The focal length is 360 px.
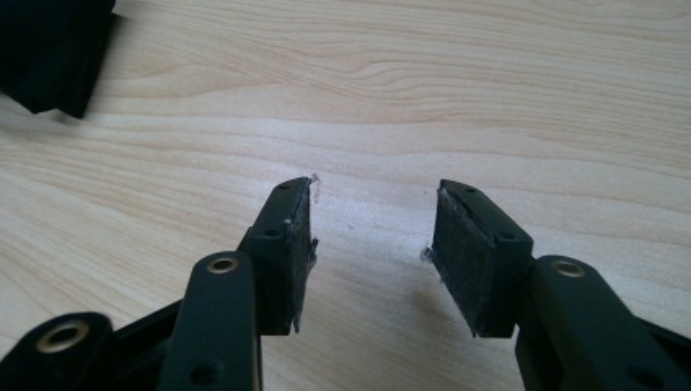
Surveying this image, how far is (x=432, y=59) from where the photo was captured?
17.1 centimetres

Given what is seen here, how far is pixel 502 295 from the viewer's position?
0.247 ft

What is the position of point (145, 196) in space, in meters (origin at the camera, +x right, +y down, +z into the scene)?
(-0.084, 0.000, 0.149)

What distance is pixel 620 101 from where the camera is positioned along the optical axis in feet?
0.489

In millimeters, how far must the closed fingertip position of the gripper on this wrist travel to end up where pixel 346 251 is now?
23

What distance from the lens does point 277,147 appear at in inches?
6.07

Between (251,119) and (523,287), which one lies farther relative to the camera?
(251,119)

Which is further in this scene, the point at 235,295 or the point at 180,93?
the point at 180,93

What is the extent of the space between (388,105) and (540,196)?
7.3cm

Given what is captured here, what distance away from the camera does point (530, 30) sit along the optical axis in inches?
6.87

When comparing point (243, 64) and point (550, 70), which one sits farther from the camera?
point (243, 64)

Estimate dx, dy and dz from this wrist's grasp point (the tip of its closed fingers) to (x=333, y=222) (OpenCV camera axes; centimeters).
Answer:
(-1.3, 0.4, 2.3)

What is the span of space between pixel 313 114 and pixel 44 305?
12.7 cm

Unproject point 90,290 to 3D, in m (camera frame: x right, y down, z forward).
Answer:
(-0.095, 0.036, 0.131)

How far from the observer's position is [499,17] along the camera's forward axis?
0.593ft

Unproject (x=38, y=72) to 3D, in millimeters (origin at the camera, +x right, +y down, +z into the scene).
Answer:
(-141, -57, 162)

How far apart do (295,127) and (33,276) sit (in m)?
0.118

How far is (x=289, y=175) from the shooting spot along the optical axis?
147mm

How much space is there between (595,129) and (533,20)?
0.071 m

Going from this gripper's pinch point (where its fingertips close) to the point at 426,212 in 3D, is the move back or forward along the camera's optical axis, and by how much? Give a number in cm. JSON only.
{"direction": "forward", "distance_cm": 2.1}

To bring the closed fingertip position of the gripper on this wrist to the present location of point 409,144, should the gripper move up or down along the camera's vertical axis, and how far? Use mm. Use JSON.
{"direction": "up", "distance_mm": 28}

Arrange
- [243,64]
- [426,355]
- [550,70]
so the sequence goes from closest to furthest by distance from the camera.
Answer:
[426,355], [550,70], [243,64]

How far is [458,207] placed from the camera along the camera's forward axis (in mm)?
89

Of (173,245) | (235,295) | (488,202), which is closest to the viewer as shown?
(235,295)

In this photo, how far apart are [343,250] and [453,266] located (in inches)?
1.85

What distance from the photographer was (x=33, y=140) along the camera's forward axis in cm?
17.1

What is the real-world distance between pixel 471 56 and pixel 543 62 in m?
0.032
